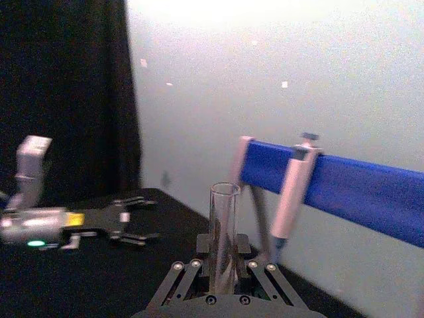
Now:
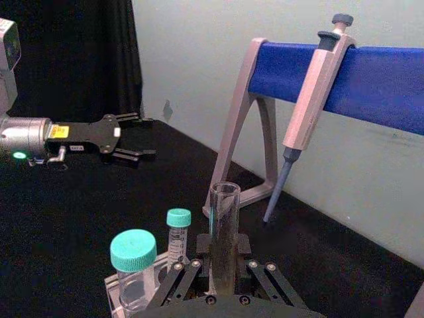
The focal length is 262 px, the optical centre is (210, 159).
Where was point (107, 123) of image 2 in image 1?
[116, 208]
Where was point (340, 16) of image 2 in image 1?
[307, 134]
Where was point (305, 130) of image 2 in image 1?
[290, 222]
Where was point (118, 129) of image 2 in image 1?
[126, 214]
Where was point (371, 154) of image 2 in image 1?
[351, 232]
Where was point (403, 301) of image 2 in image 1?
out of view
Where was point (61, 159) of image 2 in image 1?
[76, 246]
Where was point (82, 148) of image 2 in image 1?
[94, 234]
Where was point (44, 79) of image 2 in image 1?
[51, 154]
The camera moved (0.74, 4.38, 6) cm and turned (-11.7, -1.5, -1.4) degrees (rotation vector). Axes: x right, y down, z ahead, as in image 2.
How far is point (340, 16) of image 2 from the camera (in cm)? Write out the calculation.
In image 1: (307, 134)
Lens distortion: small
With the camera's turn undone = (307, 134) rotated by (11.7, 1.5, 1.4) degrees = (320, 80)
Disparity in y = 80 - 16 = 64 px
Pixels from centre = 80 - 159 = -79 px
Depth = (focal length * move down - pixels from centre * move ahead) / disparity = (262 * 4.38 - (-79) * 6) / 64 = (1147.56 - (-474)) / 64 = 1621.56 / 64 = 25.3 cm
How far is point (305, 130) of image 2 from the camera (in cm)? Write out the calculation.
In image 1: (290, 222)
Lens distortion: small
With the camera's turn undone = (290, 222) rotated by (11.7, 1.5, 1.4) degrees = (294, 170)
Disparity in y = 170 - 130 = 40 px
Pixels from centre = 170 - 159 = 11 px
Depth = (focal length * move down - pixels from centre * move ahead) / disparity = (262 * 4.38 - 11 * 6) / 40 = (1147.56 - 66) / 40 = 1081.56 / 40 = 27.0 cm
